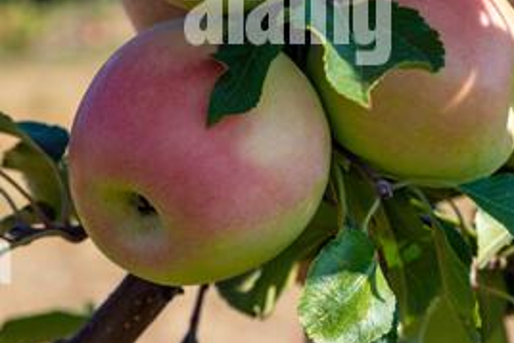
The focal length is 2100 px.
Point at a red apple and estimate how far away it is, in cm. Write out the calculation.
Location: (194, 163)
Opposite edges: (71, 135), (323, 192)
Span in the image = sqrt((323 - 71)**2 + (192 - 135)**2) = 258 px
True span ~ 7.3 cm
Depth = focal length * true span / span in the image = 2100 * 7.3 / 258 = 59.4 cm
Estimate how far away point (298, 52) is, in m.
0.635
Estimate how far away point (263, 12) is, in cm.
60.0
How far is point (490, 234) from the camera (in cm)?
66.6
